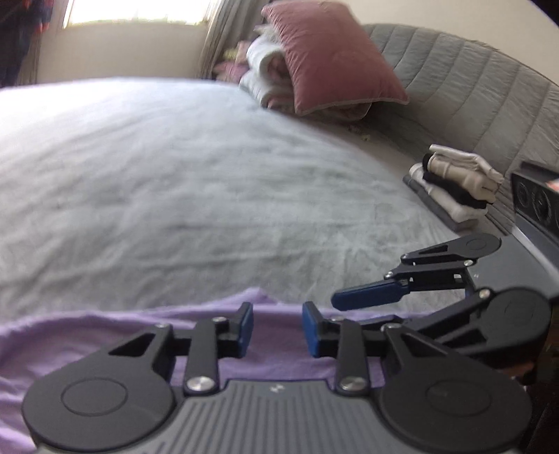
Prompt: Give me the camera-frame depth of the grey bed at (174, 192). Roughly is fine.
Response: 313 mm.

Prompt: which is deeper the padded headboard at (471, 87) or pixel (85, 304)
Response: I'd go with the padded headboard at (471, 87).

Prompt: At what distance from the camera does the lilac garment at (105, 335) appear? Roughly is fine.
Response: I'd say 141 mm.

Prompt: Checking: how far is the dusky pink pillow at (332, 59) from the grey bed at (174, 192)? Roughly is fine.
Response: Best guess: 748 mm.

